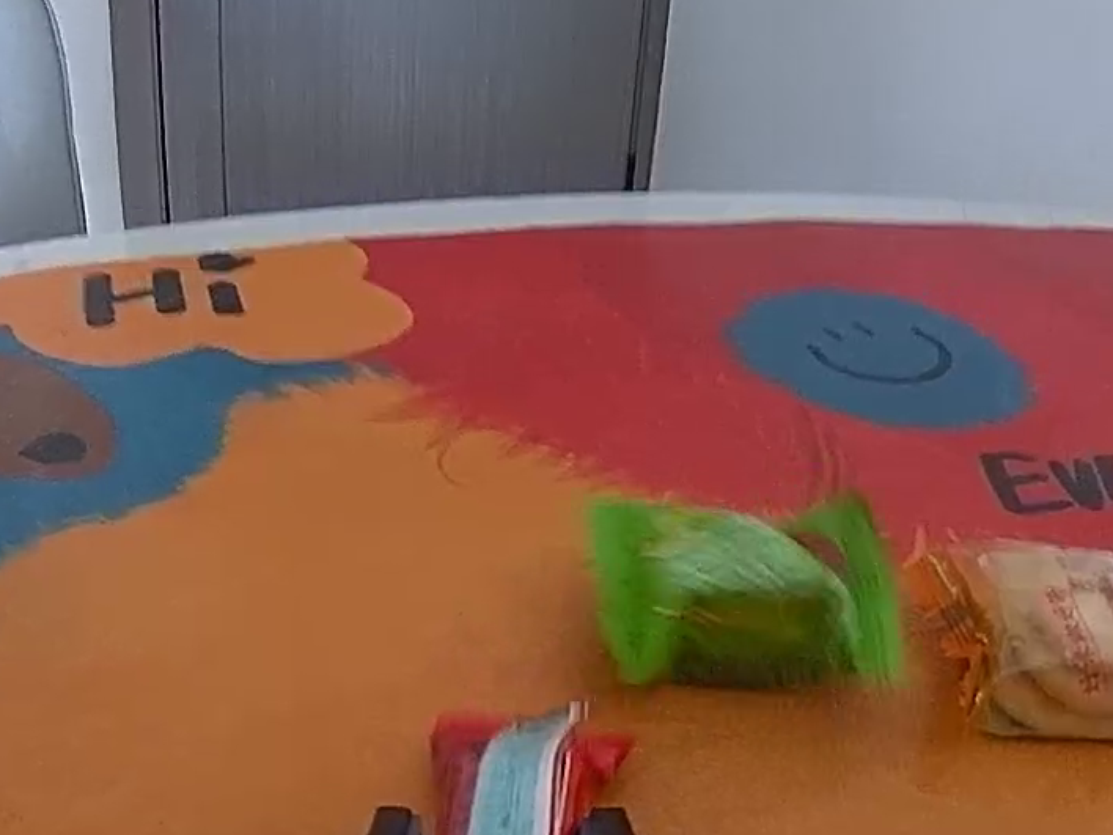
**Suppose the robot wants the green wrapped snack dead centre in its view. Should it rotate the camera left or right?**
Right

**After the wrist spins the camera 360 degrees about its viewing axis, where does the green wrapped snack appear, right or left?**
Right

